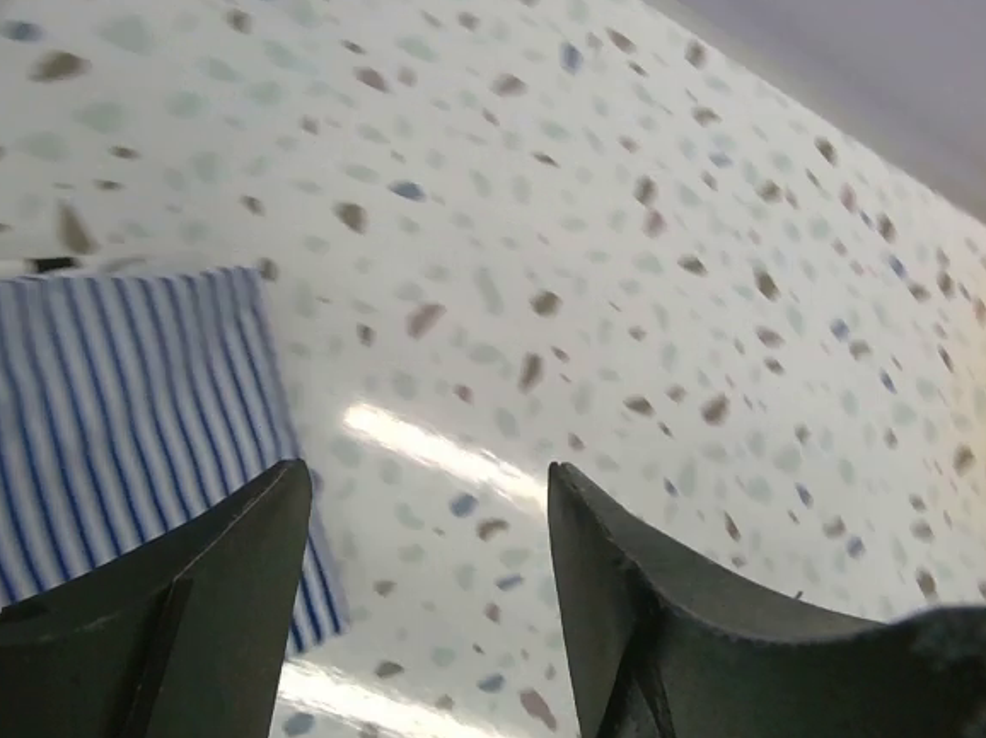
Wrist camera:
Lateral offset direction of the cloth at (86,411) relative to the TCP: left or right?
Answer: Should be left.
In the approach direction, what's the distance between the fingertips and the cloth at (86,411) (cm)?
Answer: 8.6 centimeters from the fingertips.
